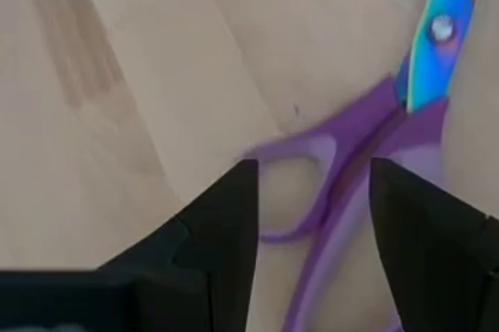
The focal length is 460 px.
the purple-handled scissors near (381, 147) sideways correction - 2.7 cm to the right
the purple-handled scissors near (381, 147) axial distance ahead of gripper - 4.2 cm
